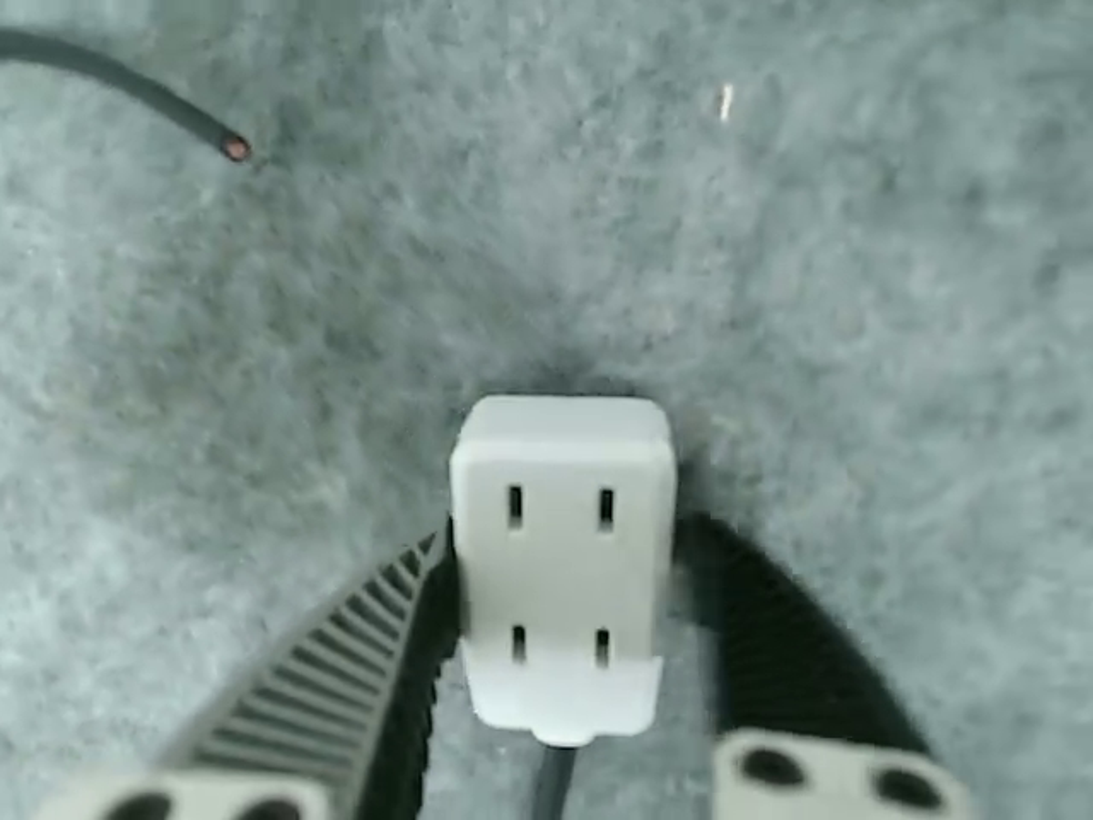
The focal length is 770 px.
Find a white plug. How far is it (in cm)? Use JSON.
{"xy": [564, 482], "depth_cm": 10.3}
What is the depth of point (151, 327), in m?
0.117
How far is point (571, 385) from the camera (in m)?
0.118
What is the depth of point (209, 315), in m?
0.116
